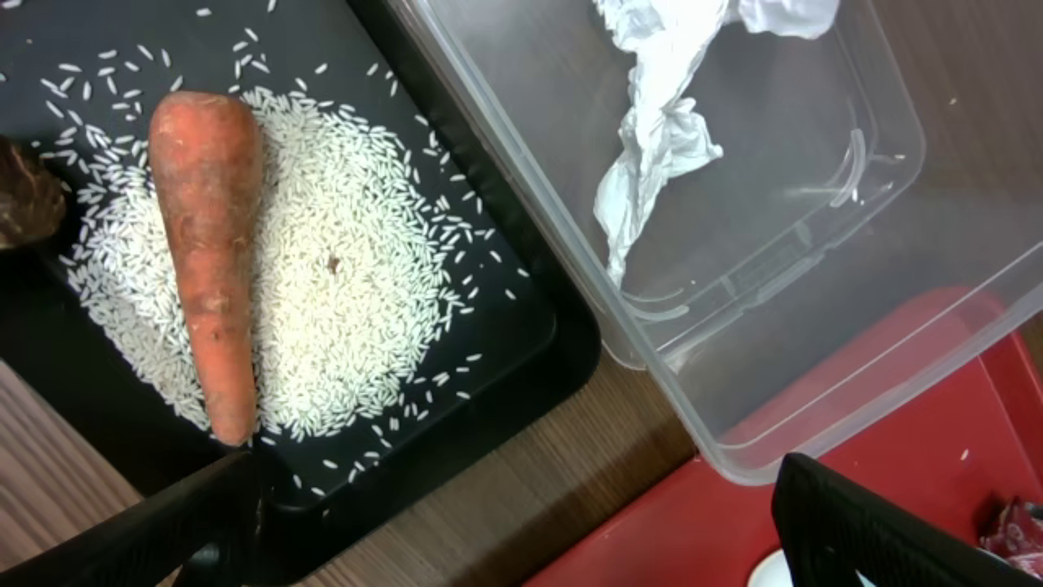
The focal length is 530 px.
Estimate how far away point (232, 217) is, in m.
0.199
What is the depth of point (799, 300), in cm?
27.5
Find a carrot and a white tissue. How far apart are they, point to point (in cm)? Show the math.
Carrot: at (204, 132), depth ~ 18.4 cm
White tissue: at (664, 30), depth ~ 20.3 cm
Offset in the image plane ~ 17.2 cm
Depth offset = 20.3 - 18.4 = 1.9 cm
Distance = sqrt(offset in the image plane**2 + depth offset**2) = sqrt(17.2**2 + 1.9**2) = 17.3 cm
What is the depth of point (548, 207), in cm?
15.0
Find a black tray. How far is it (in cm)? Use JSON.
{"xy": [533, 333], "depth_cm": 25.6}
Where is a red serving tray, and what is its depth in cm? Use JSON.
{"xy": [947, 457], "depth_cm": 30.9}
